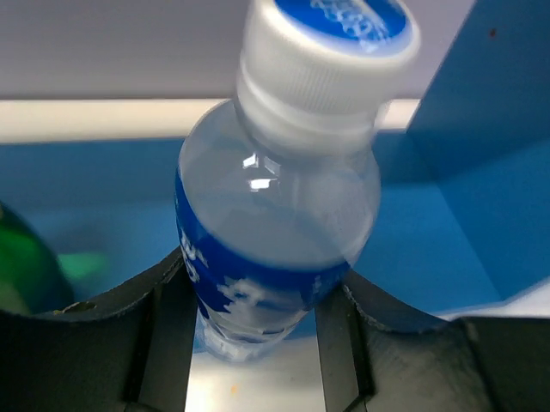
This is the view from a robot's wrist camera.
Q1. Range to the point at (278, 363)? Use millimeters. Reply in plain English.
A1. The point at (278, 363) is at a depth of 221 mm.

Q2. When you look at this photo, can you tell me which of the two, the point at (169, 52) or the point at (128, 331), is positioned farther away from the camera that took it? Reply in plain English.
A2. Between the point at (169, 52) and the point at (128, 331), the more distant from the lens is the point at (169, 52).

Q3. The point at (169, 52) and the point at (128, 331): distance? Use millimeters. Reply in plain English.
A3. Straight-line distance, the point at (169, 52) to the point at (128, 331): 314 mm.

Q4. Say the depth of the point at (86, 304). Use millimeters. Reply in plain English.
A4. The point at (86, 304) is at a depth of 78 mm.

Q5. Which is closer to the camera if you compare the point at (192, 53) and the point at (510, 269)? Reply in plain English.
A5. From the camera's viewpoint, the closer of the point at (192, 53) and the point at (510, 269) is the point at (510, 269).

Q6. Tell me the distance from the viewpoint to the point at (384, 239). Use millimeters. Reply in plain English.
A6. In this image, the depth of the point at (384, 239) is roughly 277 mm.

Q7. How far apart are the point at (86, 304) and the point at (192, 53) in real space, point to point? Use millimeters. Reply in plain English.
A7. The point at (192, 53) lies at a distance from the point at (86, 304) of about 301 mm.

Q8. Checking: how far is the point at (510, 269) from the point at (384, 239)? Use millimeters. Reply in plain English.
A8. The Euclidean distance from the point at (510, 269) to the point at (384, 239) measures 92 mm.

